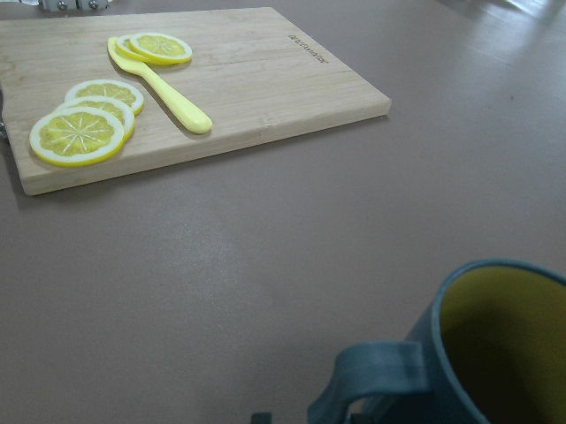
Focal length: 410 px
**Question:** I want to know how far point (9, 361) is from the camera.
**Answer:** Roughly 19.5 cm.

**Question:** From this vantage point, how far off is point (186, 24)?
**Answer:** Roughly 45.6 cm.

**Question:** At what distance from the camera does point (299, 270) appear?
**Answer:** Roughly 26.3 cm.

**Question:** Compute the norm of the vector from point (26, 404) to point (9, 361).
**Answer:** Roughly 2.4 cm.

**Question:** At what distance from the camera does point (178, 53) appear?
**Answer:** Roughly 38.8 cm.

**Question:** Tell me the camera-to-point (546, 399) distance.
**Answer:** Roughly 17.6 cm.

